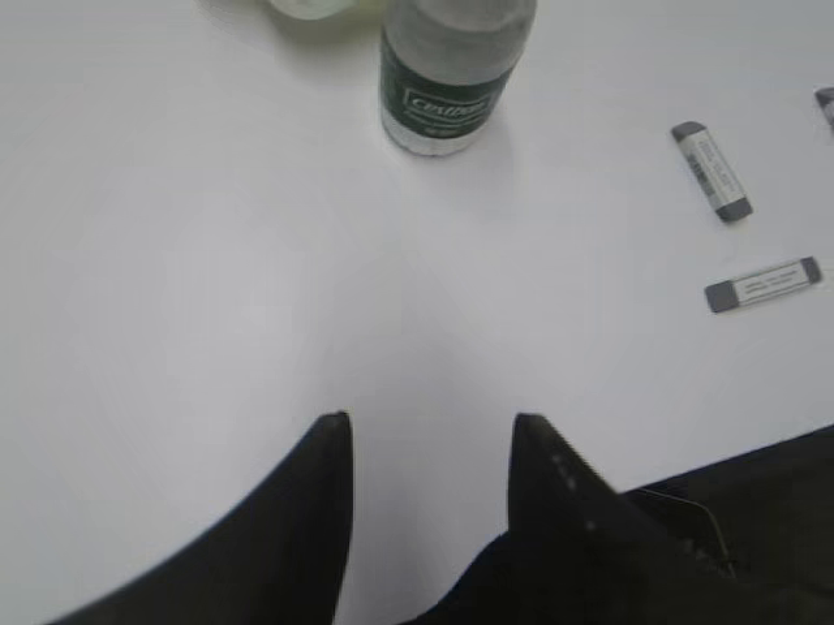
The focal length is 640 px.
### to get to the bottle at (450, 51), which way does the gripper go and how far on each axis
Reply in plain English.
1.0 centimeters to the right, 6.9 centimeters up and 17.8 centimeters forward, relative to the hand.

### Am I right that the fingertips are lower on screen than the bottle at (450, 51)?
Yes.

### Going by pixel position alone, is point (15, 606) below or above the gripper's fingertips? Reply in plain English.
Point (15, 606) appears below the gripper's fingertips in the image.

